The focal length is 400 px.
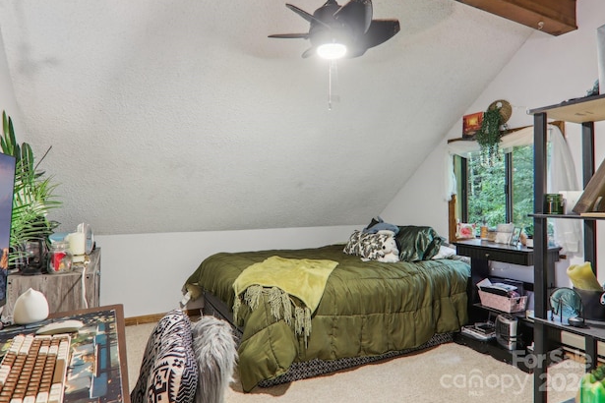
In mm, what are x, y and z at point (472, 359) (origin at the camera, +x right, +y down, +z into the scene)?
(1339, 1243, 3173)

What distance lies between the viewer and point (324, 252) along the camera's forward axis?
14.5 feet

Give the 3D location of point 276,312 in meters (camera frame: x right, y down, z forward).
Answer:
(-0.17, 0.75, 2.73)

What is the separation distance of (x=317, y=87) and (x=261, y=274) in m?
1.63

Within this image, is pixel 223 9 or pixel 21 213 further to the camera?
pixel 223 9

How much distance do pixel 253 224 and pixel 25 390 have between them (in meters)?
3.84

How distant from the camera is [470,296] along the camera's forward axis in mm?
3556

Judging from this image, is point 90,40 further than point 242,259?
No

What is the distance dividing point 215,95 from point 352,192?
2.24 m

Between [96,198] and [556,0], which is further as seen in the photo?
[96,198]

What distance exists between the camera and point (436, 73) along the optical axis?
3.61 meters

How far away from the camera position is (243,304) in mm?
2874

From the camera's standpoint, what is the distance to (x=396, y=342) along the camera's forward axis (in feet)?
10.3

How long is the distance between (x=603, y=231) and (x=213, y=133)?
10.6 feet

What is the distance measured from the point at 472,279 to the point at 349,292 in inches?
49.8

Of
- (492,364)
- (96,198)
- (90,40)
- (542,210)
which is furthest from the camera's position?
(96,198)

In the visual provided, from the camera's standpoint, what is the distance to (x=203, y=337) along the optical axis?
116cm

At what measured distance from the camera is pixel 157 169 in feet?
11.9

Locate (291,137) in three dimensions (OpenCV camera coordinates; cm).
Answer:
(-10, -61, 377)

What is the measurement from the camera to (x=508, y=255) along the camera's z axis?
3204 millimetres

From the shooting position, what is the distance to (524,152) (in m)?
3.78

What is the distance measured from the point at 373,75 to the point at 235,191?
1797mm

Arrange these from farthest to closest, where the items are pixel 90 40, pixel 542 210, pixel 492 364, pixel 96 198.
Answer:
pixel 96 198
pixel 492 364
pixel 90 40
pixel 542 210
